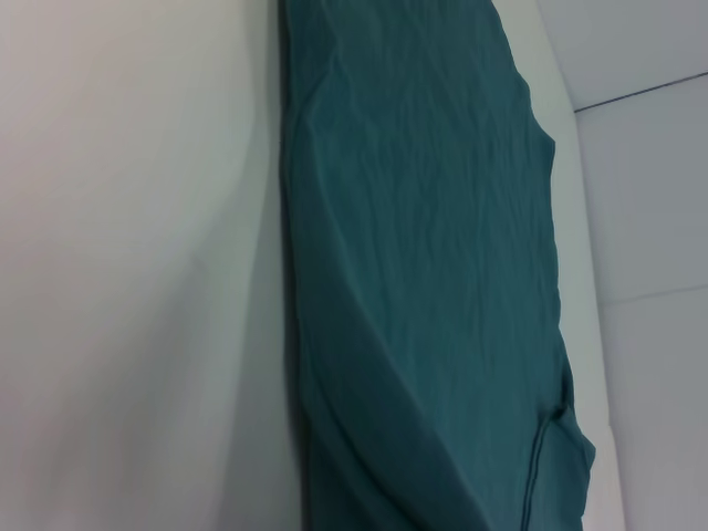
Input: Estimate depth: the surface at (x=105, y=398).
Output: 170 millimeters
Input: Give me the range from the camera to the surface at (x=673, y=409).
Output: 887 millimeters
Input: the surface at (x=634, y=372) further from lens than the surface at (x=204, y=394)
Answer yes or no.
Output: yes
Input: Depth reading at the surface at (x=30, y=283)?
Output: 157 millimeters
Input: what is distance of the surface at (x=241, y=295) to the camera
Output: 228 millimeters
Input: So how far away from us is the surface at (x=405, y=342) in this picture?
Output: 334 millimeters
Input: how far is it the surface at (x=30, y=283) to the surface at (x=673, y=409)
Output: 902 millimeters
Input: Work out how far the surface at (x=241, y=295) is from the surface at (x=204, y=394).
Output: 39 millimeters
